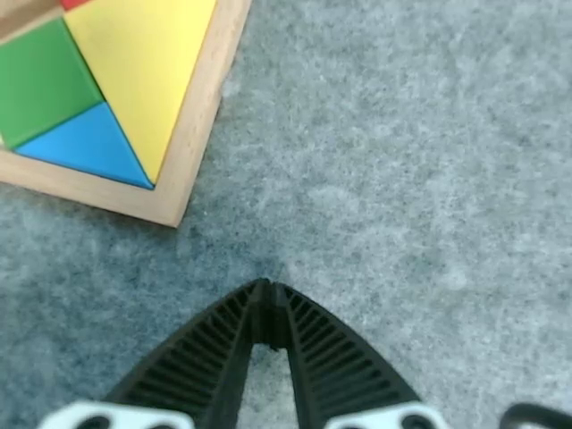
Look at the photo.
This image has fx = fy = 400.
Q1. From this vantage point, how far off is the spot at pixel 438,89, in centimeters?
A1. 14.3

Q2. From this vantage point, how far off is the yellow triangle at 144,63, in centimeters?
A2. 13.2

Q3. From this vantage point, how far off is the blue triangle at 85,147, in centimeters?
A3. 12.7

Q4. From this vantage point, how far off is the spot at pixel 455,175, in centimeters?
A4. 13.8

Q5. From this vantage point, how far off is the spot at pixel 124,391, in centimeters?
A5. 7.9

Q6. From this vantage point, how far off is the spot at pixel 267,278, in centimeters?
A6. 13.1

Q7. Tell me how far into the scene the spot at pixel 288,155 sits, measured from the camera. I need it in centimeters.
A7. 13.8

